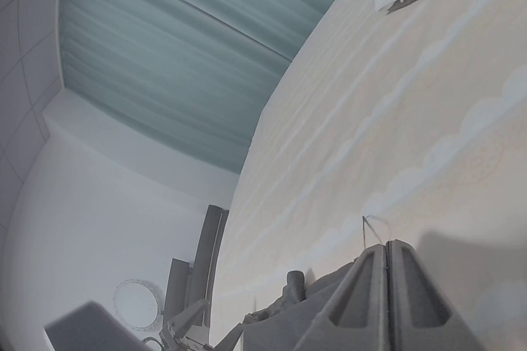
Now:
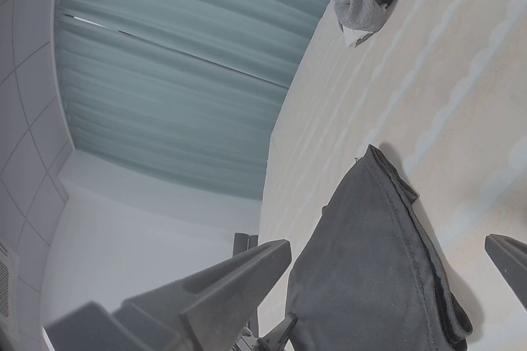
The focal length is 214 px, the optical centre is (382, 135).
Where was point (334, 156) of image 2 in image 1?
[324, 180]
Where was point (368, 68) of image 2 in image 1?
[411, 44]
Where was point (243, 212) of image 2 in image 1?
[223, 184]
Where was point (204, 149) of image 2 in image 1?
[192, 111]
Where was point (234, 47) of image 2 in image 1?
[241, 7]
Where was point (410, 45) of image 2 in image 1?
[525, 14]
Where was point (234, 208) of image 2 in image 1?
[214, 178]
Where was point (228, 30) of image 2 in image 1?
out of view
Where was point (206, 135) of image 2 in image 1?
[196, 97]
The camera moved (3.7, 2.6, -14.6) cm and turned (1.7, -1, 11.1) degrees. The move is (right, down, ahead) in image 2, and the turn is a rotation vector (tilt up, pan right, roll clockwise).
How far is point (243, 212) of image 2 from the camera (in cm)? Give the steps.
In image 1: (223, 184)
Lens distortion: too large to triangulate
Depth ≈ 216.7 cm
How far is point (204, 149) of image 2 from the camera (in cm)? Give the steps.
In image 1: (192, 111)
Lens distortion: too large to triangulate
Depth ≈ 170.9 cm
